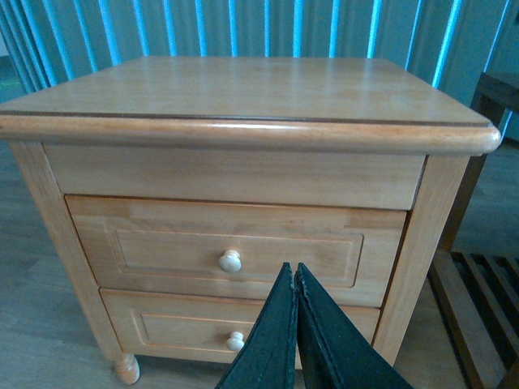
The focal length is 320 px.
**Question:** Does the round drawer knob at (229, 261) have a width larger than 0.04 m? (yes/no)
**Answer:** no

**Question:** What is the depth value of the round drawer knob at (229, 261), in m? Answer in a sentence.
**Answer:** The range from the camera to the round drawer knob at (229, 261) is 0.352 m.

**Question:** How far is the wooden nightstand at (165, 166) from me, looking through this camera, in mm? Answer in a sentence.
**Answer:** In this image, the depth of the wooden nightstand at (165, 166) is roughly 312 mm.

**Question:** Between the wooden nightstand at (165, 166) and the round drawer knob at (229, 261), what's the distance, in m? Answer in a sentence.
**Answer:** Taking depth into account, the wooden nightstand at (165, 166) and the round drawer knob at (229, 261) are 0.123 m apart.

